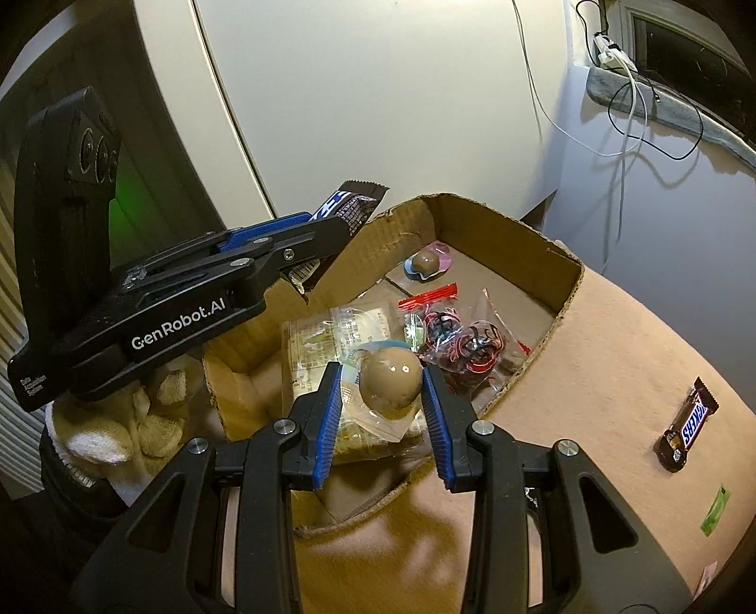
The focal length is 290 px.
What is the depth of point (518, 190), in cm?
46.4
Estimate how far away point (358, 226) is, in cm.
14.8
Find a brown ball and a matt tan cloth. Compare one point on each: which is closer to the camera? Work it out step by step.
Brown ball: at (392, 374), depth ≈ 10.9 cm
Matt tan cloth: at (613, 376), depth ≈ 17.2 cm
Comparison: 10.9 < 17.2
Answer: brown ball
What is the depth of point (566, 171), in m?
0.529
